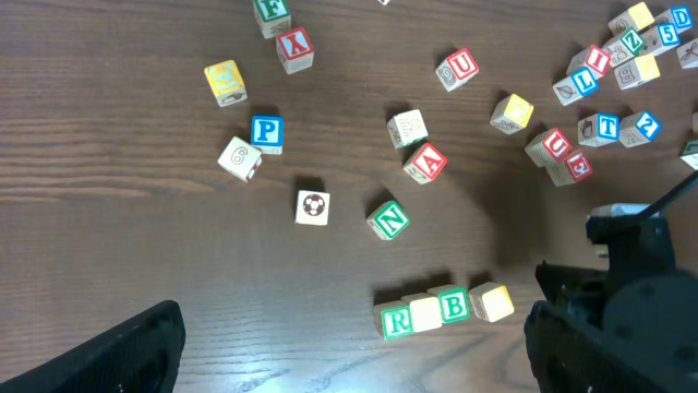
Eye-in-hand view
Distance, please: fingertips to the red-lettered cube @ [549, 147].
[1] 192 millimetres [2] 386 millimetres [3] 96 millimetres
2
what sideways move puts the gripper in line with the pale block @ [493, 306]?
[1] 145 millimetres to the right [2] 145 millimetres to the left
1
How far in the gripper's pointing direction does the pale block @ [493, 306] lie beyond the fingertips?
[1] 782 millimetres [2] 204 millimetres [3] 399 millimetres [4] 1531 millimetres
2
